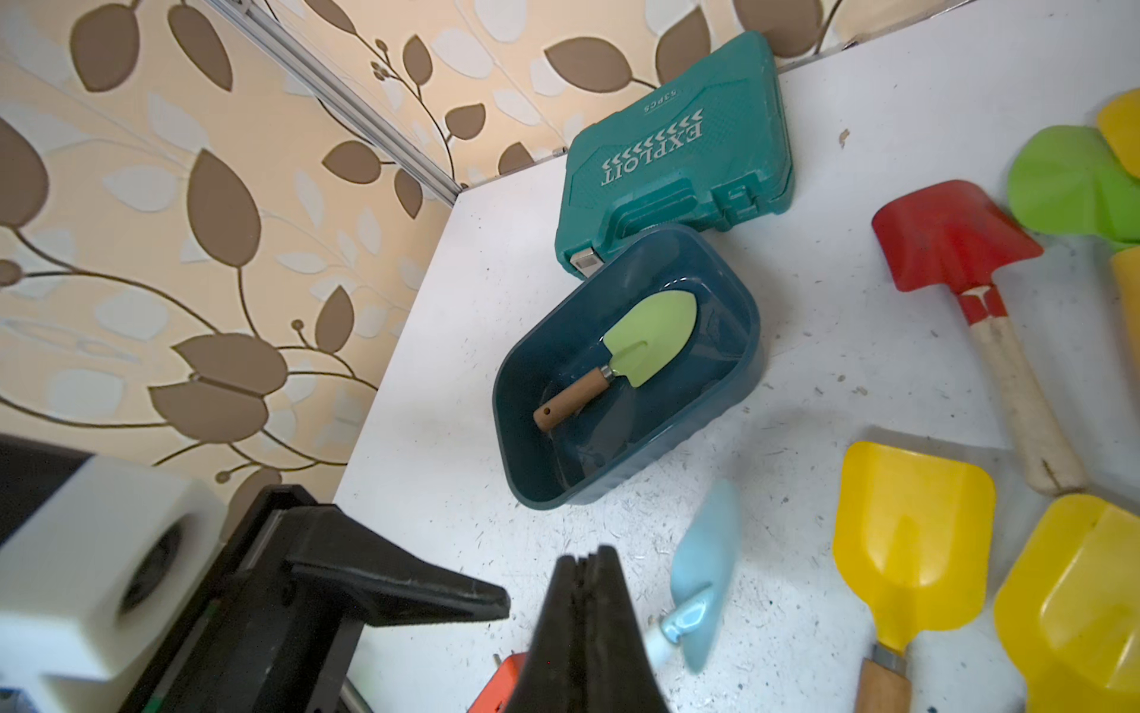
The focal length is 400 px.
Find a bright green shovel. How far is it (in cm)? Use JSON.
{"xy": [647, 337], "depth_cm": 38.0}
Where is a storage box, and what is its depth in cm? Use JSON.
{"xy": [686, 159], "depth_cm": 37.4}
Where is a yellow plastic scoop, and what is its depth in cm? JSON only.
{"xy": [916, 503], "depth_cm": 22.3}
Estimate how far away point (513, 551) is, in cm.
39.8
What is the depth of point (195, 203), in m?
0.569
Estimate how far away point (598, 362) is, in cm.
41.6
